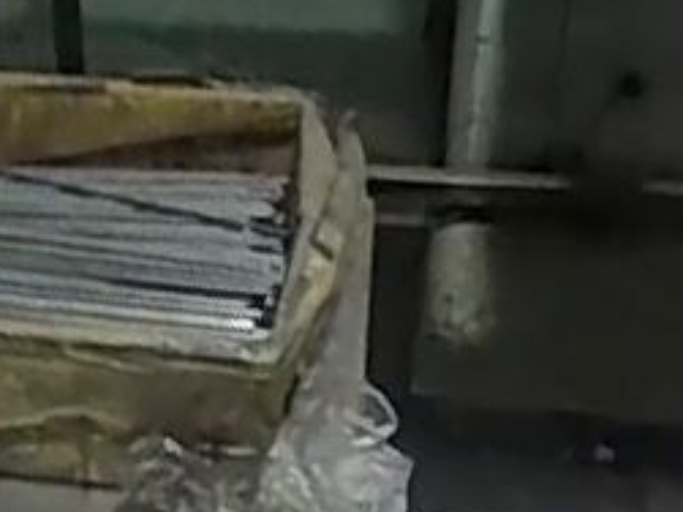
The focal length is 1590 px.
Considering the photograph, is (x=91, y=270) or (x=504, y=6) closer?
(x=91, y=270)

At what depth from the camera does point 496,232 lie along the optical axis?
1.916 m

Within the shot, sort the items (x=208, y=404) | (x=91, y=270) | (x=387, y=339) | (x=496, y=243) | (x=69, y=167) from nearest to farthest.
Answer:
(x=208, y=404), (x=91, y=270), (x=69, y=167), (x=387, y=339), (x=496, y=243)

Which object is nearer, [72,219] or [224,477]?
[224,477]

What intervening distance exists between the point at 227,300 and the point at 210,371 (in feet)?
0.264

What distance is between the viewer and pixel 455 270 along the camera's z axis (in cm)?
189.4

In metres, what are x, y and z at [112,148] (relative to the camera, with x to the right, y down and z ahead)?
(-0.099, -0.047, 0.689)

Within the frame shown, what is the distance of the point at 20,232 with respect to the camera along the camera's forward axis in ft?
2.045

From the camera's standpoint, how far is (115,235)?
0.633m

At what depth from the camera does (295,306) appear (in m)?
0.564

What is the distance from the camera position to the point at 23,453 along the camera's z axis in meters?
0.579

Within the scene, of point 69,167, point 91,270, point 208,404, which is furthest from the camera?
point 69,167

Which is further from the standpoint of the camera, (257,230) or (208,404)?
(257,230)

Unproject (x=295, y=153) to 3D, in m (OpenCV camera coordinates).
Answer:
(-0.020, -0.043, 0.672)

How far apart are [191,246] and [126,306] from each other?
4.8 centimetres

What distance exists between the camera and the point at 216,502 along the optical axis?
57.1 cm

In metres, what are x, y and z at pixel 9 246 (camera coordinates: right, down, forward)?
(-0.130, -0.004, 0.618)

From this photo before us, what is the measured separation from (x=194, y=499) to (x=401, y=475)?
8.1cm

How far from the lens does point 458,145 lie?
2068 mm

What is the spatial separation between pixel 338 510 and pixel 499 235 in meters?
1.377

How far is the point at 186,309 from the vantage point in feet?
1.992

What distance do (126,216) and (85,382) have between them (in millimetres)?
107

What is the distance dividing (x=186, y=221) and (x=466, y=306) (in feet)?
3.967
